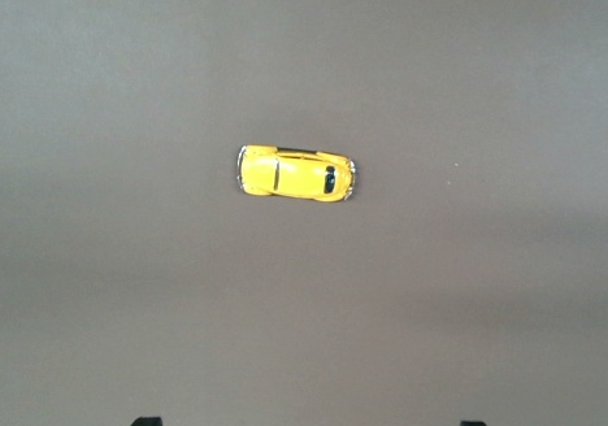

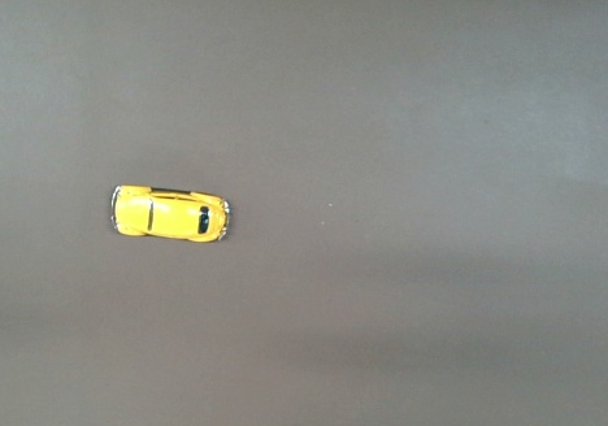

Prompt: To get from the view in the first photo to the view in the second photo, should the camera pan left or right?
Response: right

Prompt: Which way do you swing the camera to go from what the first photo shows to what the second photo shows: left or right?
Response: right

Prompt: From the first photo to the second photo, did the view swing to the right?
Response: yes

